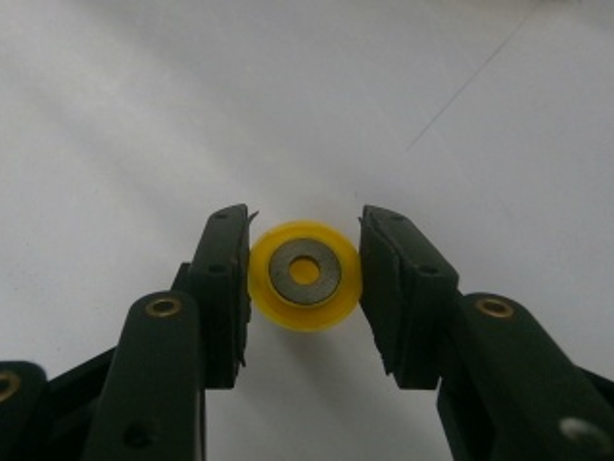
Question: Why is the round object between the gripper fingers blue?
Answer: It isn't blue; the round object is yellow.

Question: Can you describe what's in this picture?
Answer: A black two-fingered gripper has its jaws on either side of a round yellow object with a grey ring in its middle, above a plain white surface.

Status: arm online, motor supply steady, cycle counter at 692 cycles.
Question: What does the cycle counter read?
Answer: The cycle counter reads 692 cycles.

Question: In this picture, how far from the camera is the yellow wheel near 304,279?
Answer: roughly 9.2 cm

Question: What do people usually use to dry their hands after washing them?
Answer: A towel.

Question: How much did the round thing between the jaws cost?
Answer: Can't tell from the photo.

